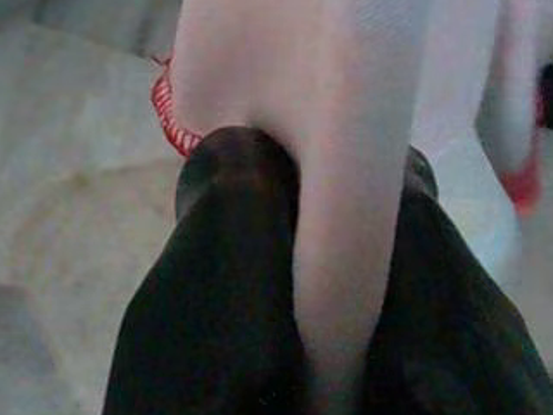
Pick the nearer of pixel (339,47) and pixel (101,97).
pixel (339,47)

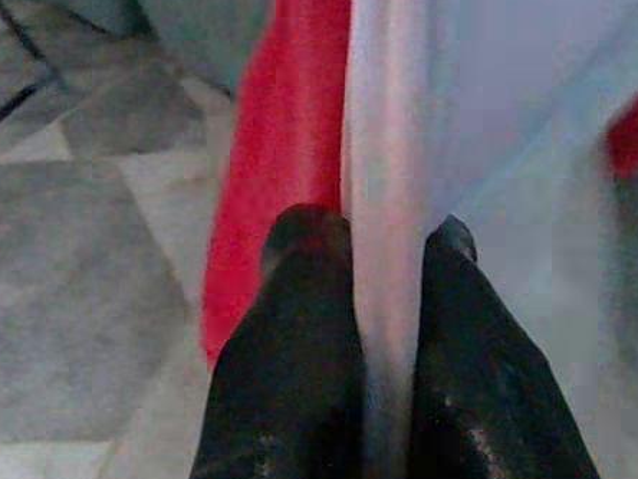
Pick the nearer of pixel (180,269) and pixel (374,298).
pixel (374,298)

